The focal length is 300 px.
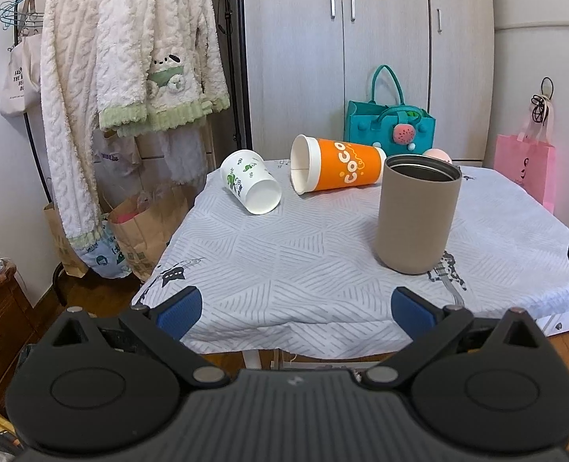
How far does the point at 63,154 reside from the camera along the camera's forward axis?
0.65 meters

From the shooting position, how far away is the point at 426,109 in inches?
40.61

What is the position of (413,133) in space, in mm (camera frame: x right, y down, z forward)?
(418, -314, 852)

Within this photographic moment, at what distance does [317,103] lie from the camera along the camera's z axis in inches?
39.94

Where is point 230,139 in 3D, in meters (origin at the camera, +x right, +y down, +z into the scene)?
(-0.263, -0.445, 1.369)

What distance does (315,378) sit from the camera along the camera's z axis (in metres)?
0.06

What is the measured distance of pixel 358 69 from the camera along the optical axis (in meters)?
0.95

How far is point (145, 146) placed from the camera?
1.19 meters

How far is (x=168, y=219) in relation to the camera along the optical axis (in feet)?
3.48

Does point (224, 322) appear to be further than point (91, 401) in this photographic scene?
Yes

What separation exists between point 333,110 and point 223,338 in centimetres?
98.5

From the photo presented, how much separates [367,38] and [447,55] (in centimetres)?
36.0

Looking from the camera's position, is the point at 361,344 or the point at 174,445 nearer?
the point at 174,445

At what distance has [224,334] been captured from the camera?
246mm

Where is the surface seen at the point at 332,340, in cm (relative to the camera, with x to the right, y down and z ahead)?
(3.9, 9.2, 23.3)

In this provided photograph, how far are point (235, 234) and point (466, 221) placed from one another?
0.32 meters

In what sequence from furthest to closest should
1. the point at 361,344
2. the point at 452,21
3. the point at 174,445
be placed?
the point at 452,21
the point at 361,344
the point at 174,445

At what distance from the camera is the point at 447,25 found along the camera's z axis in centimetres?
83.6

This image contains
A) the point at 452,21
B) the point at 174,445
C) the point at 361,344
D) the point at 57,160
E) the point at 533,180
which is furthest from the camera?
the point at 452,21

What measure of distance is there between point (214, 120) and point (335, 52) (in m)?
0.60

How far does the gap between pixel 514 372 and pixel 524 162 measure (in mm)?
1159

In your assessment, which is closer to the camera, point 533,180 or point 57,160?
point 57,160

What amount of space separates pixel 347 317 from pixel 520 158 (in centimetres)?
106.9
